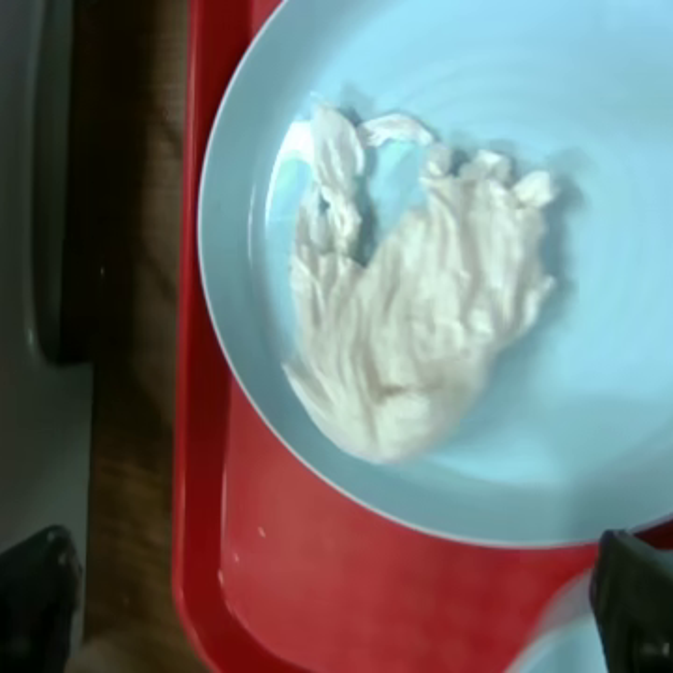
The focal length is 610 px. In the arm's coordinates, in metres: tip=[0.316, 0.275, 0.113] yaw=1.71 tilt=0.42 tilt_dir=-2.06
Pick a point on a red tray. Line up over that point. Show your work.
Red tray: at (316, 589)
Where the gripper would land: (444, 393)
Gap right in the image: about -0.053 m
Gap up in the image: about -0.096 m
Image right, in the arm's axes = (cos(yaw), sin(yaw)) = (cos(1.71), sin(1.71)) = (-0.139, 0.990)
Image up, in the arm's axes = (-sin(yaw), cos(yaw)) = (-0.990, -0.139)
Move = gap right * image right + gap up * image up = -0.053 * (-0.139, 0.990) + (-0.096) * (-0.990, -0.139) = (0.102, -0.039) m
New position = tip + move = (0.316, 0.275) + (0.102, -0.039) = (0.418, 0.236) m
Distance to move = sqrt(0.102^2 + (-0.039)^2) = 0.109 m
Lined up to begin with (within 0.02 m)? 0.109 >= 0.02, so no
